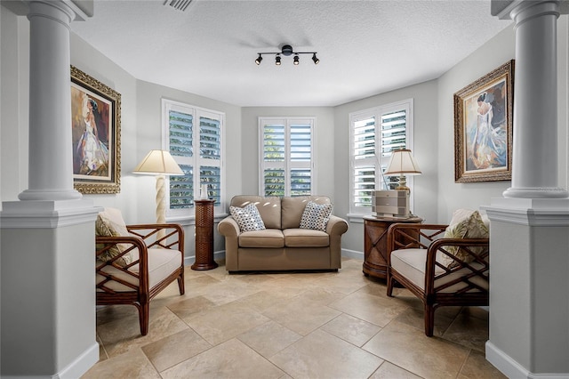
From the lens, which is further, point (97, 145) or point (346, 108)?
point (346, 108)

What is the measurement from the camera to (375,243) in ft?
10.5

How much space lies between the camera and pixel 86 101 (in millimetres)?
2678

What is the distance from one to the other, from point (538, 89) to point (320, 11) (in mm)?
1662

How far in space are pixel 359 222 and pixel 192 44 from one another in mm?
3429

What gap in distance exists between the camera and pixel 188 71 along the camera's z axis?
3316 millimetres

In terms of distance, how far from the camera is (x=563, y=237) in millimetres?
1420

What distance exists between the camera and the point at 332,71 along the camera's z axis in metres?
3.31

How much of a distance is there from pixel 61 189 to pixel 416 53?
3.45 m

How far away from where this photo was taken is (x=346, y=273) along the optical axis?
349 cm

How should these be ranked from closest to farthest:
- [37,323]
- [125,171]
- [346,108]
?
[37,323] < [125,171] < [346,108]

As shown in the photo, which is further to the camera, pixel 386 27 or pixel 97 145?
pixel 97 145

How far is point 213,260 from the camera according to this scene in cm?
385

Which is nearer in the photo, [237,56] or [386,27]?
[386,27]

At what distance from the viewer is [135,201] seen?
3512 mm

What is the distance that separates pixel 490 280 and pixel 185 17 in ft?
10.3

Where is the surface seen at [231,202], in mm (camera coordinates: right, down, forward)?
(-874, 213, 4273)

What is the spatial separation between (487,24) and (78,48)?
3.91 m

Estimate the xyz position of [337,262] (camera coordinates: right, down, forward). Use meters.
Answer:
(0.72, 0.99, 3.52)

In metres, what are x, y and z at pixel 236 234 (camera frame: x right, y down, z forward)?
(-0.64, 0.61, 3.49)

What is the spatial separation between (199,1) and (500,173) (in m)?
3.10

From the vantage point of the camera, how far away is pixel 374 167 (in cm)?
414

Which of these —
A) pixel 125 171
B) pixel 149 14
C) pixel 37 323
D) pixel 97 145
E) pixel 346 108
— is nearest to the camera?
pixel 37 323
